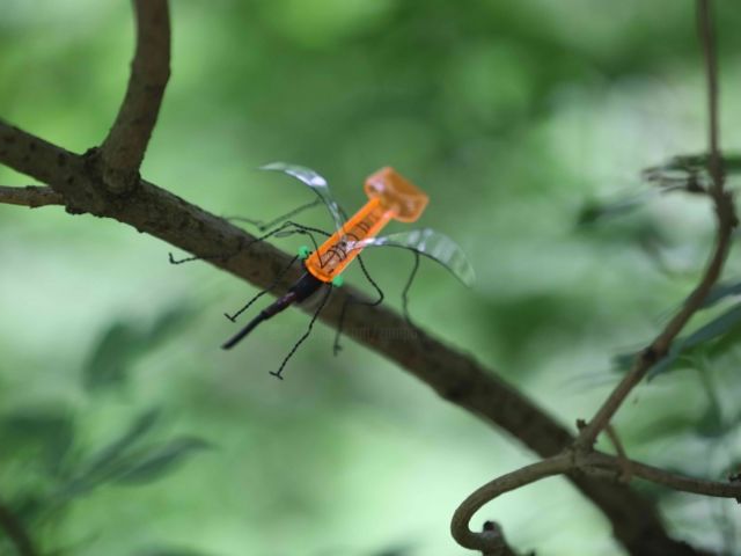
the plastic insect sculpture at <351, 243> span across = 10 centimetres.
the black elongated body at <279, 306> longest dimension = 5 centimetres.
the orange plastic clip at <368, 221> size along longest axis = 6 centimetres.
